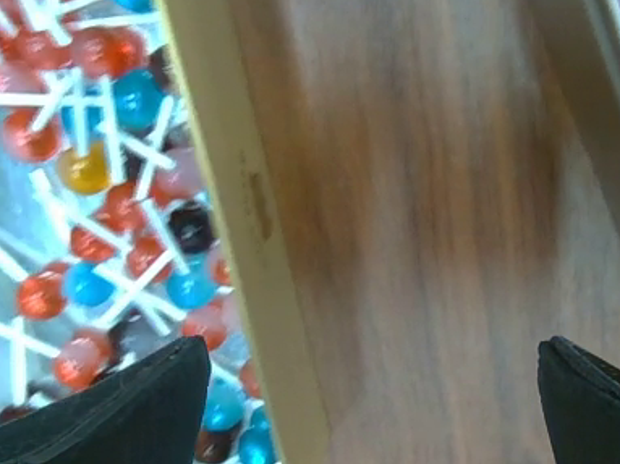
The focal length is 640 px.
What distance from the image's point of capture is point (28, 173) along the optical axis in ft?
0.624

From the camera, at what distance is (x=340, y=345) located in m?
0.200

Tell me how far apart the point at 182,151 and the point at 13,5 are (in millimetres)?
54

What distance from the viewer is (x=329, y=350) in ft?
0.659

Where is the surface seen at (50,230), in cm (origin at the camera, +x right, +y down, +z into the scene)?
(-7.5, 0.0, 19.5)

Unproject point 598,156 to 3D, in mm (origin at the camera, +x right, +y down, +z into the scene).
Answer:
(76, -20, 163)

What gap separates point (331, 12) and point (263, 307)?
0.079 m

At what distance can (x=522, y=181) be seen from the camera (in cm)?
17.6

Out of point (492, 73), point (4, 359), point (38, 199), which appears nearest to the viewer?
point (492, 73)

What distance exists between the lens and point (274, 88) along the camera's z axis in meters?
0.179

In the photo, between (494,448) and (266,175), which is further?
(494,448)

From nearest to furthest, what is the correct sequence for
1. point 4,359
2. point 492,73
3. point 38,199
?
point 492,73 → point 38,199 → point 4,359

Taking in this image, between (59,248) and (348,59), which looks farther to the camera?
(59,248)

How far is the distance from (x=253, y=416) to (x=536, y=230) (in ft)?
0.339

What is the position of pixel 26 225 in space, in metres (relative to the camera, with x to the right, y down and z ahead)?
(-0.083, -0.002, 0.196)

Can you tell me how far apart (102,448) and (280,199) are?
105mm

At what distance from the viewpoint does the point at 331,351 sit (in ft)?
0.659

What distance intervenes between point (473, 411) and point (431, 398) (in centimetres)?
1.5

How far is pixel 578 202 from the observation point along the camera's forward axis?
0.575ft

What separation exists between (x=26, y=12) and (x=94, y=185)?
46 millimetres

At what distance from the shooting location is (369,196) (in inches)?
7.24

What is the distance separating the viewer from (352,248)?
18.9 centimetres
